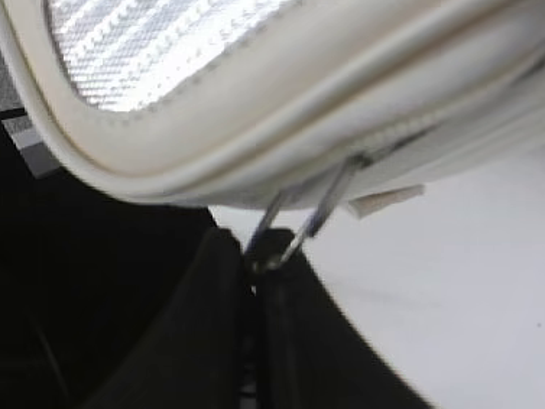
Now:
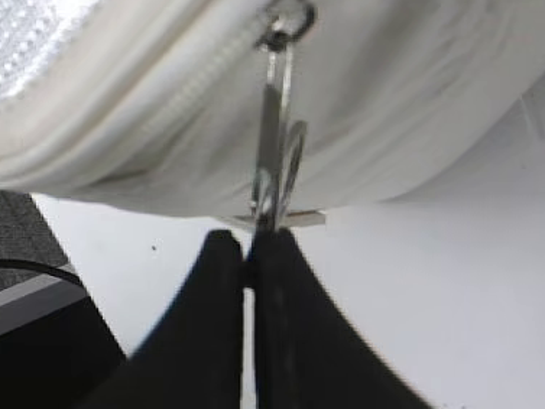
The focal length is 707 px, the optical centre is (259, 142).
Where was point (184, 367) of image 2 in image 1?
on the gripper
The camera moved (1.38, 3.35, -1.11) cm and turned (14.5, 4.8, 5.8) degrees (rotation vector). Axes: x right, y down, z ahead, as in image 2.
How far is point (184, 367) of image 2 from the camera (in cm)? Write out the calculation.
Same point in image 1: it moves with the camera, so can't triangulate
Estimated depth ≈ 7.9 cm
